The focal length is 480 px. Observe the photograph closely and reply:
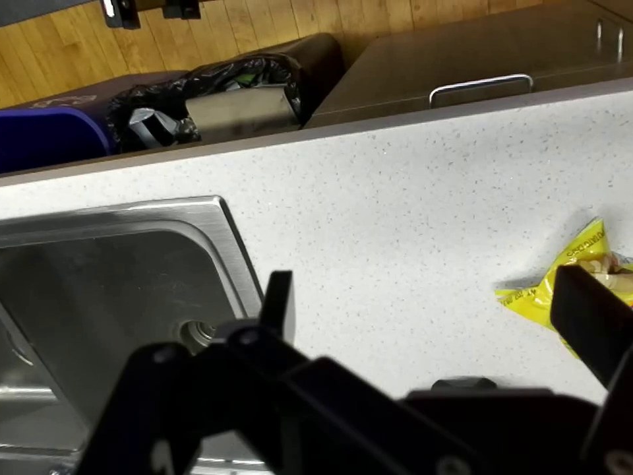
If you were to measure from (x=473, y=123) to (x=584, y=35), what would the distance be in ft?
1.580

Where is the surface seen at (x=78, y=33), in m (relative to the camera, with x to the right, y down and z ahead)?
(-0.764, -0.655, 1.585)

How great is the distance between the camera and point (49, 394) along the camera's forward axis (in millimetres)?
939

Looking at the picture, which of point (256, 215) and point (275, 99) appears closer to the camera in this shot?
point (256, 215)

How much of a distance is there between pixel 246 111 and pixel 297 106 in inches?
4.09

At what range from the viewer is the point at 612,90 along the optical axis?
37.3cm

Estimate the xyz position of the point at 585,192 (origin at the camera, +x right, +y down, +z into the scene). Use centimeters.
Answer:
(23.5, -3.9, 41.5)

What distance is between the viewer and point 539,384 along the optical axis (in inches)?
21.10

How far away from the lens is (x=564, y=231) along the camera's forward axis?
438mm

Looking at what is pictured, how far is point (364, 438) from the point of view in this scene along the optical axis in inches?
3.05

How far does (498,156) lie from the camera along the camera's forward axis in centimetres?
41.8

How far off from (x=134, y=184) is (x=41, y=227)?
16.8 cm

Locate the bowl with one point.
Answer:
[464,382]

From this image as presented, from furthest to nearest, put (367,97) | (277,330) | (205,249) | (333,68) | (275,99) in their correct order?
1. (333,68)
2. (275,99)
3. (367,97)
4. (205,249)
5. (277,330)

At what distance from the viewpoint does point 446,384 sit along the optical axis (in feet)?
1.864

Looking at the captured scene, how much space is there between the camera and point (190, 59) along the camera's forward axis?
1521mm

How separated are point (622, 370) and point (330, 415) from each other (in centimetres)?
5.8

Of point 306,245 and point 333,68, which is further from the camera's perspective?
point 333,68
